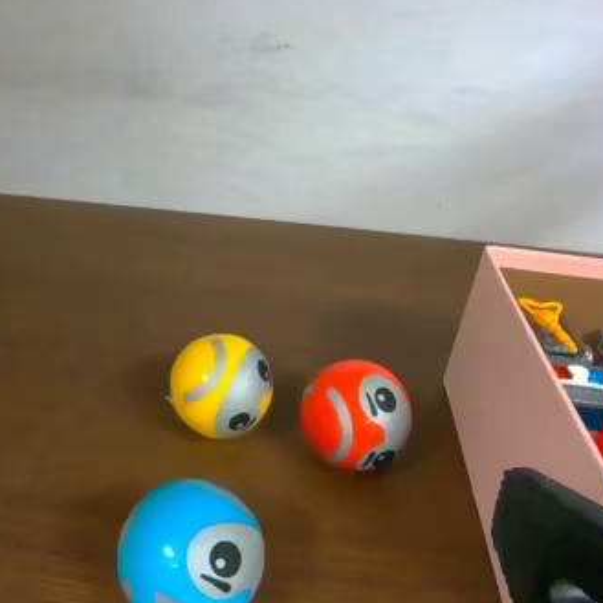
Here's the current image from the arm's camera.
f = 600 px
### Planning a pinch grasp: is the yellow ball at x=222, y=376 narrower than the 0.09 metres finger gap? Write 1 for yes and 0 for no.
1

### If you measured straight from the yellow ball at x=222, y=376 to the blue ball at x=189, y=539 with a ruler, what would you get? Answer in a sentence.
Between the yellow ball at x=222, y=376 and the blue ball at x=189, y=539, the distance is 0.110 metres.

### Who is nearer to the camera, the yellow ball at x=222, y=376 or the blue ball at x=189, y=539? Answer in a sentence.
The nearer to the camera, of the yellow ball at x=222, y=376 and the blue ball at x=189, y=539, is the blue ball.

